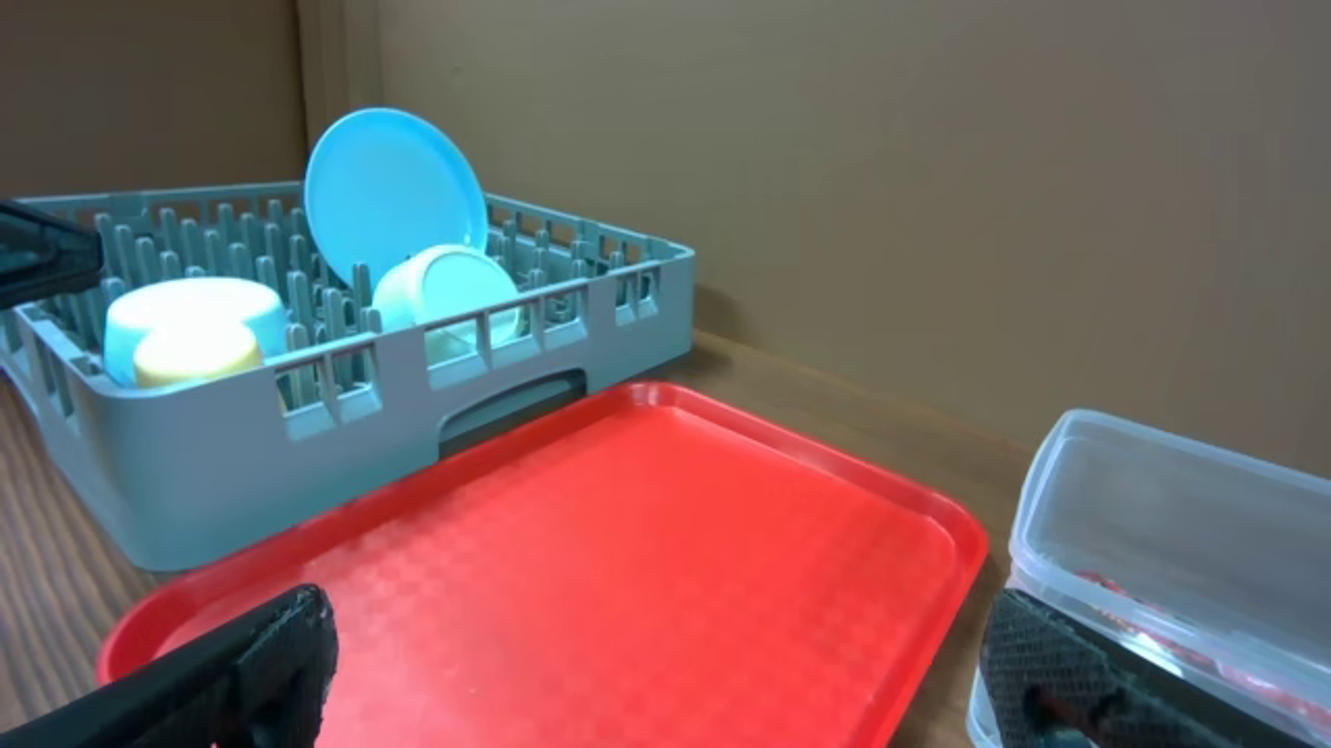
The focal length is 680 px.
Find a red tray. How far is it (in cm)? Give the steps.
Pixel: (649, 578)
Edges: (213, 566), (978, 566)
Span in the image = 978 - 213 = 765 px
Physical span ≈ 40.9 cm
Depth = focal length * physical span / span in the image = 680 * 40.9 / 765 = 36.4 cm
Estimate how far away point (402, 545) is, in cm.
37.9
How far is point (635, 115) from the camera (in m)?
0.723
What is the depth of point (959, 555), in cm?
41.1
